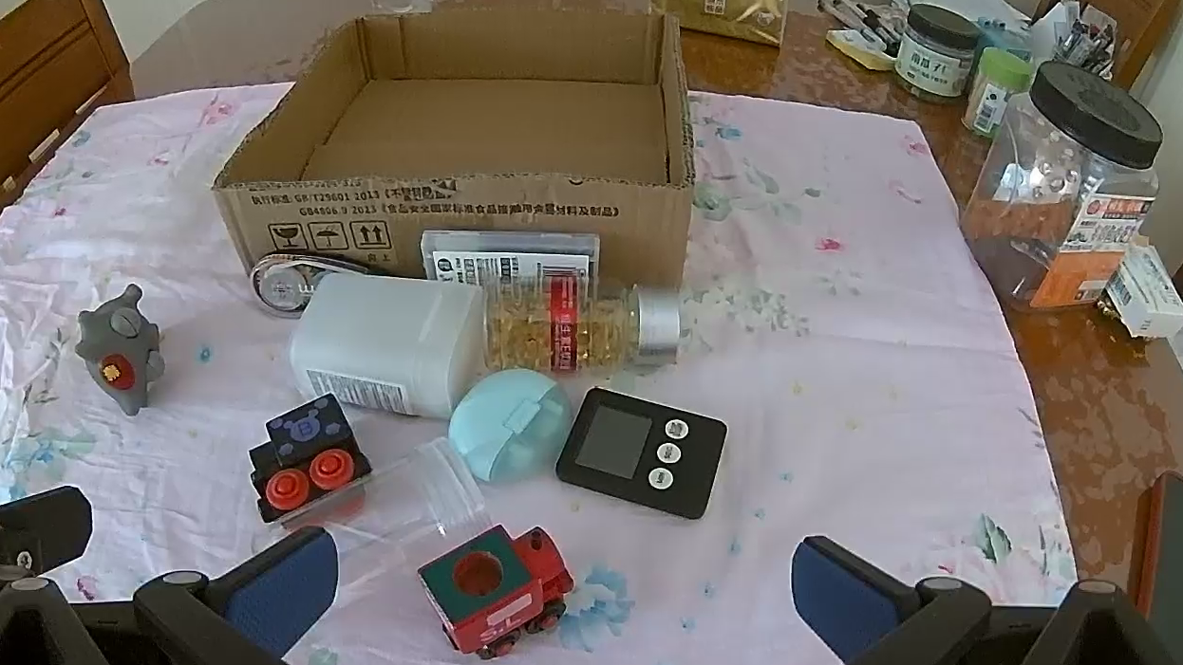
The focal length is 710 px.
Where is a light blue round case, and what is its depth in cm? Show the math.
Position in the image: (511, 426)
Edges: (447, 437), (572, 413)
Size in the image = √((572 − 447)² + (437 − 413)²) = 127 px
True size ≈ 5.7 cm
Depth = focal length × true size ÷ size in the image = 710 × 5.7 ÷ 127 = 31.9 cm
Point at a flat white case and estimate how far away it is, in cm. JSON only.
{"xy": [511, 260], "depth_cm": 34.2}
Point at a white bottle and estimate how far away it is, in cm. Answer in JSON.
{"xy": [387, 345], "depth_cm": 31.2}
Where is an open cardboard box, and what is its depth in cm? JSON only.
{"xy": [459, 208], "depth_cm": 33.7}
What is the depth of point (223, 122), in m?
0.51
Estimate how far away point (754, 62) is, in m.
0.59
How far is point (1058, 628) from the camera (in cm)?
6.7
